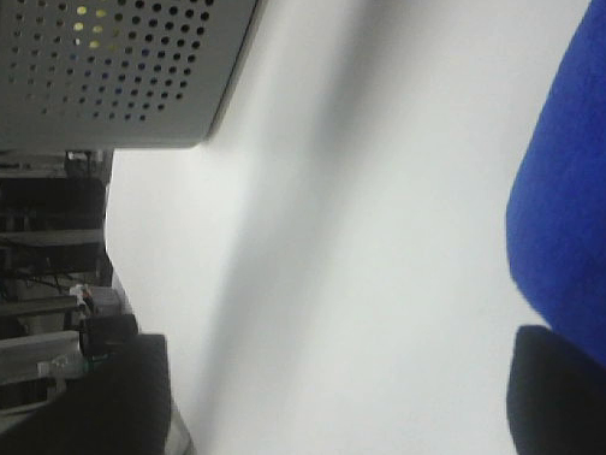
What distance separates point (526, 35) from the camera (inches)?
8.7

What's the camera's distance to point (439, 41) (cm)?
26.0

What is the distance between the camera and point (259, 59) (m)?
0.388

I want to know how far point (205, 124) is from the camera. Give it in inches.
17.1

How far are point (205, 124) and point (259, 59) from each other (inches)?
2.8

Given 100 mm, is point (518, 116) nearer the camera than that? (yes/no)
No.

